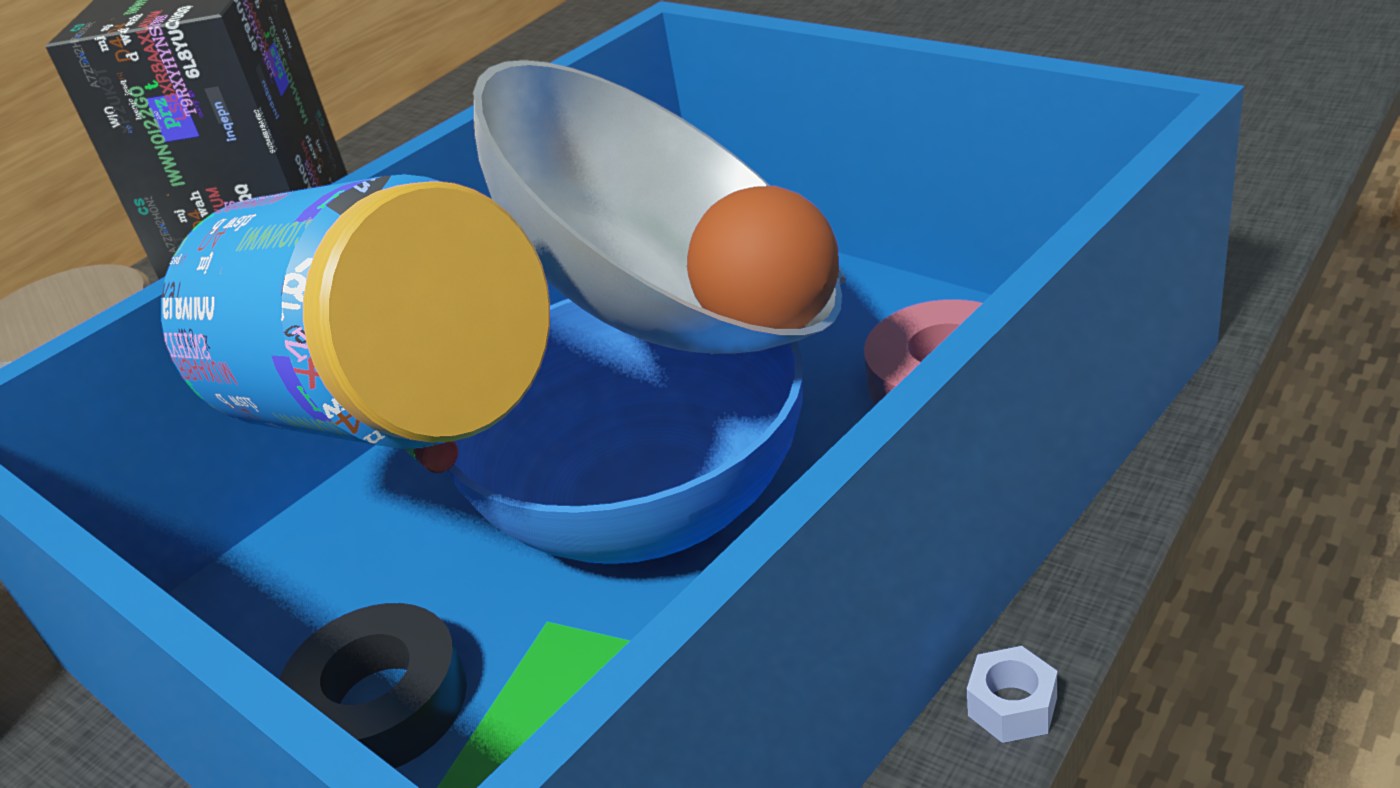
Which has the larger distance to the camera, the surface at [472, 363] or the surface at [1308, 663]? surface at [1308, 663]
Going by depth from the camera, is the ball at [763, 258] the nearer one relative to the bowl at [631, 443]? Yes.
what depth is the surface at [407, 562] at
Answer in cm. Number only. 51.2
